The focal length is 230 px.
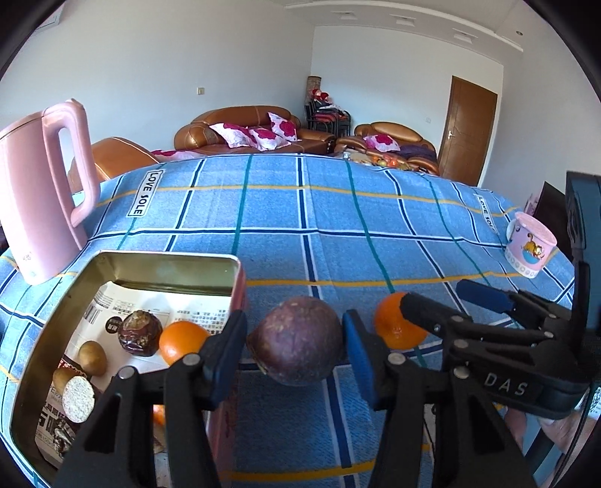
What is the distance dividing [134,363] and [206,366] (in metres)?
0.109

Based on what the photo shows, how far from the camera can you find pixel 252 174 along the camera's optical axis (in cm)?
31.1

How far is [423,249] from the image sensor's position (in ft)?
0.856

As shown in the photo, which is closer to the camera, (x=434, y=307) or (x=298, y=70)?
(x=434, y=307)

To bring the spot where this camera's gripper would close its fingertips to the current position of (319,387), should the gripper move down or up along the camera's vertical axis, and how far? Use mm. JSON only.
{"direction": "down", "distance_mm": 51}

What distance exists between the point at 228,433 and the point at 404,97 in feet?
14.347

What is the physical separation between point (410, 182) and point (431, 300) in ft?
0.967

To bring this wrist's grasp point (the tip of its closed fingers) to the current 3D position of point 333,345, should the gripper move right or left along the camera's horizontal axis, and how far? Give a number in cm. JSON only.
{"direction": "right", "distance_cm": 1.9}

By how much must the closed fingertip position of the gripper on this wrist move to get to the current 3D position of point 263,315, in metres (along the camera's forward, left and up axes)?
(0.048, 0.024, -0.012)

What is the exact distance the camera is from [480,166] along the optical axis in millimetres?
2795

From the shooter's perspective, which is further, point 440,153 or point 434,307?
point 440,153

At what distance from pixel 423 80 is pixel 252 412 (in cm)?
446.0

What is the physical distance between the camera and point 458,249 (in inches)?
10.64

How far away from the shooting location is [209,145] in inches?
76.05

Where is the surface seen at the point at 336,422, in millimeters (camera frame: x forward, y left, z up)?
(113, -26, -102)

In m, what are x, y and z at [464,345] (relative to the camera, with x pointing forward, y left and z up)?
(0.070, -0.070, -0.036)

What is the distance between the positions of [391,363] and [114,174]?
3.529 feet

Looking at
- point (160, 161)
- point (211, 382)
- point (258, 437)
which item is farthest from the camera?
point (160, 161)

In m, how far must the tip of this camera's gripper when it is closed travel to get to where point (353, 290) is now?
0.092

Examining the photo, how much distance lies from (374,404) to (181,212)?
0.289 metres

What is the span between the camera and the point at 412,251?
0.257 metres

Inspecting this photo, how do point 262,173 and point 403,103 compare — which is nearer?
point 262,173

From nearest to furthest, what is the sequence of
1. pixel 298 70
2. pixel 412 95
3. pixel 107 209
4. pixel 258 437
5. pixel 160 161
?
1. pixel 258 437
2. pixel 107 209
3. pixel 160 161
4. pixel 412 95
5. pixel 298 70

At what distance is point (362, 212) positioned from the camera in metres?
0.296

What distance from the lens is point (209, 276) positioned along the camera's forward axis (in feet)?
0.576

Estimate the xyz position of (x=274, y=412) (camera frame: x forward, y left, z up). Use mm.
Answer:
(117, 12, -96)

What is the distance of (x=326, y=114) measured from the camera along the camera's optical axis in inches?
126.91
